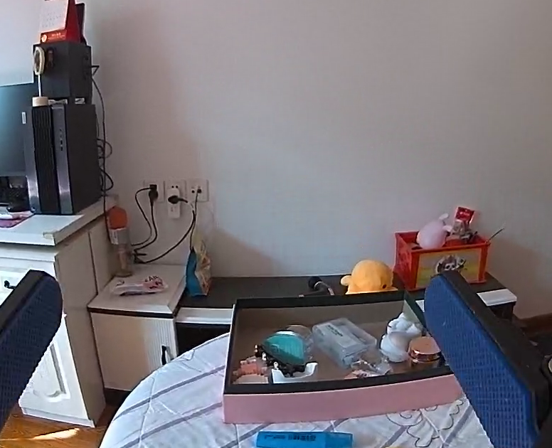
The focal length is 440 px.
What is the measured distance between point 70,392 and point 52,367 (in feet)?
0.36

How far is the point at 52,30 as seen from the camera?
4.156 ft

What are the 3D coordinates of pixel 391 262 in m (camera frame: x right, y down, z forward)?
(0.472, 0.165, 1.758)

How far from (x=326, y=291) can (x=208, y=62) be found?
0.95 meters

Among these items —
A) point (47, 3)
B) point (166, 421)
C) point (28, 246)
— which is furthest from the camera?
point (47, 3)

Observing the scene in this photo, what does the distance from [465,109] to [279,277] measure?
1.01 meters

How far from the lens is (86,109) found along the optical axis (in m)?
1.41

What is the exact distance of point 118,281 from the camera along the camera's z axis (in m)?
1.55

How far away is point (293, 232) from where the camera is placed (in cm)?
172.1

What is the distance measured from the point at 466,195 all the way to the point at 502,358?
70.67 inches

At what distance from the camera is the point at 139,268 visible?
1665mm

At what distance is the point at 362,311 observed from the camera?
2.317 ft

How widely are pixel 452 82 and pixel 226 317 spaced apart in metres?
1.23

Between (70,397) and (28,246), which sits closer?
(28,246)

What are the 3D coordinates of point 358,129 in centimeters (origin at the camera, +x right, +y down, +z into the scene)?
(31.8, -35.6, 163.2)

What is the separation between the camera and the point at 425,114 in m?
1.62

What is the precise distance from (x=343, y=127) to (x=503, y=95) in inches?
28.61

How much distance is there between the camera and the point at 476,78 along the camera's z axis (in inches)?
62.80

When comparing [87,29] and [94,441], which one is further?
[87,29]

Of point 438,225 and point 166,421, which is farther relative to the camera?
point 438,225

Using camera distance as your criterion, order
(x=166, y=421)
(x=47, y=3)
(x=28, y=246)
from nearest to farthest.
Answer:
(x=166, y=421), (x=28, y=246), (x=47, y=3)

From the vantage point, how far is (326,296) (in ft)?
2.30

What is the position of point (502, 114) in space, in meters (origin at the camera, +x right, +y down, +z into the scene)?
(0.964, -0.421, 1.630)
